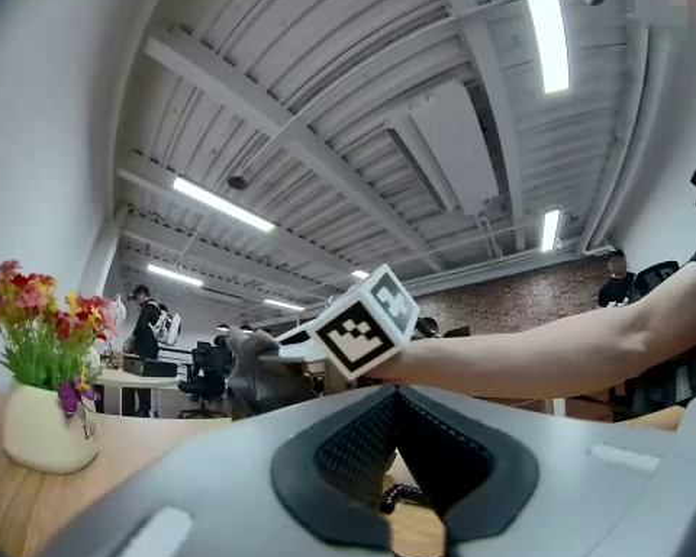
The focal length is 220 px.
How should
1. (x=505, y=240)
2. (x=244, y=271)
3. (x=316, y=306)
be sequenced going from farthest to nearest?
1. (x=316, y=306)
2. (x=244, y=271)
3. (x=505, y=240)

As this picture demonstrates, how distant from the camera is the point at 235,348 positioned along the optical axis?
0.288m

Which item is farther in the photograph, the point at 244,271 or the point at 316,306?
the point at 316,306

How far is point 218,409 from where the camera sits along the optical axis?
3.023m

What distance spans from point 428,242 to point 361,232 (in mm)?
1201

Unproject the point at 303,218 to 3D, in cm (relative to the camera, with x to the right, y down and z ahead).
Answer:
(-68.1, -90.4, 330.5)

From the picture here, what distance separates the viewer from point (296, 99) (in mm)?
1704

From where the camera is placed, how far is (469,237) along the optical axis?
327.8cm

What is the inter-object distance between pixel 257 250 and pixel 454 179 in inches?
140.78

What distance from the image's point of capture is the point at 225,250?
413.6cm

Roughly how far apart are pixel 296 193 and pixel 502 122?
246.4 centimetres

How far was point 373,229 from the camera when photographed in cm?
339.7

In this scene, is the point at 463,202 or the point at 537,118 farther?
the point at 463,202

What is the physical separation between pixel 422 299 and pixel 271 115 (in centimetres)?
407.2

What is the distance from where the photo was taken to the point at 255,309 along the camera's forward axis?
18.577 feet

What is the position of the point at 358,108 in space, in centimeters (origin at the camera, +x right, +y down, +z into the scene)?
(3.6, -157.3, 174.6)

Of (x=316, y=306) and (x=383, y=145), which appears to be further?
(x=316, y=306)

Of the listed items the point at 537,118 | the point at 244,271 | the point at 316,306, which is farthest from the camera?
the point at 316,306

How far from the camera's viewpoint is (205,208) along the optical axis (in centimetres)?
288.1

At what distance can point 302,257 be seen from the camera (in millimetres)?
3912

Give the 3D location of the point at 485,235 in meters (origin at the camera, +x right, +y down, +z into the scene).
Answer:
(2.061, -0.676, 2.879)

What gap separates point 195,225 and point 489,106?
14.324 feet

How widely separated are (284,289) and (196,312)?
2.323 metres
